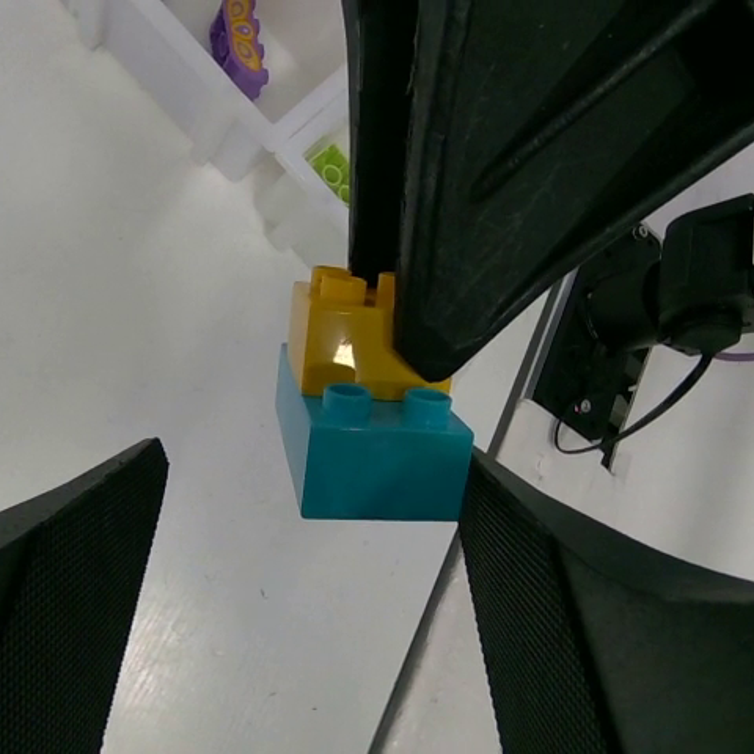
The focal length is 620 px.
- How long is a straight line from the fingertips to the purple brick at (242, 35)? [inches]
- 12.3 inches.
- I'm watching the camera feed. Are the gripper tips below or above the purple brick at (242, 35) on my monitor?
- Below.
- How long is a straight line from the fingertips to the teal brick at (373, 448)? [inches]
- 1.8 inches.
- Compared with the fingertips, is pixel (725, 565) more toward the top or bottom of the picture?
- Bottom.
